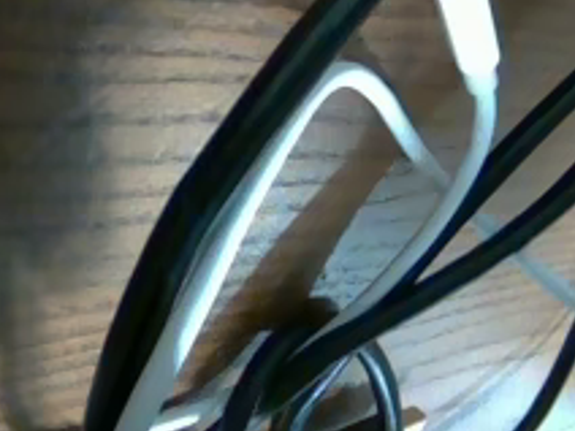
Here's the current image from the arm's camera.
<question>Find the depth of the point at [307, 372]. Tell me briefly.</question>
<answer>The range from the camera to the point at [307, 372] is 15.3 cm.</answer>
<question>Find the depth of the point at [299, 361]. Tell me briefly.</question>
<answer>The range from the camera to the point at [299, 361] is 15.2 cm.</answer>
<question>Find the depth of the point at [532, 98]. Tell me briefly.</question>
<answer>The range from the camera to the point at [532, 98] is 16.8 cm.</answer>
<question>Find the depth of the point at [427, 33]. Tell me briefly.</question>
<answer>The range from the camera to the point at [427, 33] is 13.3 cm.</answer>
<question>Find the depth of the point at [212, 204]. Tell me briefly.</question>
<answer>The range from the camera to the point at [212, 204] is 9.2 cm.</answer>
